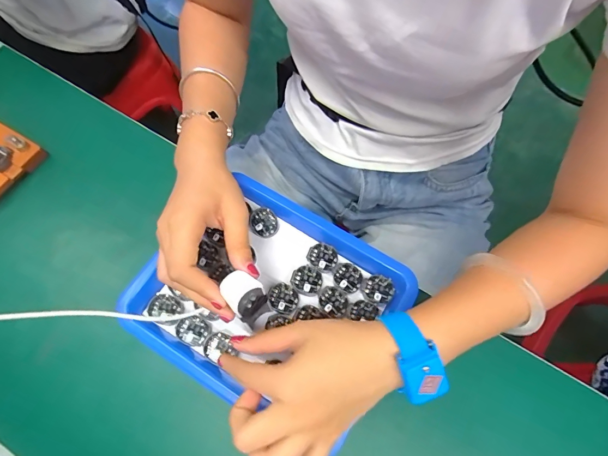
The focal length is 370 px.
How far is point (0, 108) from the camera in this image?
0.436 m

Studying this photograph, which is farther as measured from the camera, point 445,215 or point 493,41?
point 445,215

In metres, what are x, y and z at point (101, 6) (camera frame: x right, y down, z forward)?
(-0.332, -0.364, 0.605)

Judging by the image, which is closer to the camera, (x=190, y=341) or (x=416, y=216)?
(x=190, y=341)

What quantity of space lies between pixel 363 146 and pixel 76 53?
1.681 feet

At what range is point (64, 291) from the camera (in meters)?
0.340

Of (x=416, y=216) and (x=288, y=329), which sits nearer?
(x=288, y=329)

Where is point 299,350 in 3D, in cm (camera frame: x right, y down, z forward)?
(-0.3, 8.6, 26.0)

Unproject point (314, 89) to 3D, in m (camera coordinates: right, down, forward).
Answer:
(0.012, -0.153, 0.409)

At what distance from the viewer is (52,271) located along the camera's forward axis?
0.349 m

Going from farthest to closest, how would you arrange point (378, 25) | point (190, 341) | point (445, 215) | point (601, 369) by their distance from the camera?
1. point (601, 369)
2. point (445, 215)
3. point (190, 341)
4. point (378, 25)

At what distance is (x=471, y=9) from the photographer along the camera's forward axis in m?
0.208

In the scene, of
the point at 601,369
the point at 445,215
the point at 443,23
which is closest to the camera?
the point at 443,23

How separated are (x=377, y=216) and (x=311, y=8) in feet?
0.937

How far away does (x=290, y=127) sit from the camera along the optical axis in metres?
0.496

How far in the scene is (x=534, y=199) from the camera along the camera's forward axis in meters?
1.368

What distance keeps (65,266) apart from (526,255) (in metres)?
0.402

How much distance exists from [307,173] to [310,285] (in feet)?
0.634

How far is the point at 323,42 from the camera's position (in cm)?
28.3

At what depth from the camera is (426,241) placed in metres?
0.451

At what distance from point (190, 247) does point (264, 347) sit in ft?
0.298

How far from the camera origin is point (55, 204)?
38.6 cm

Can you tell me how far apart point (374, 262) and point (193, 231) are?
170mm
